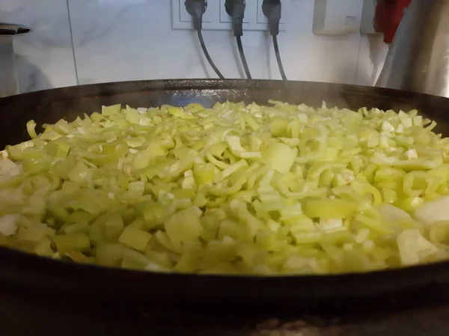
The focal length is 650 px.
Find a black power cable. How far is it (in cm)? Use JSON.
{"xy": [278, 57], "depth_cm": 121.3}
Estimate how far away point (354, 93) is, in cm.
107.9
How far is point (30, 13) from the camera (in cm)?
111.3
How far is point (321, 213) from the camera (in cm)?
76.8
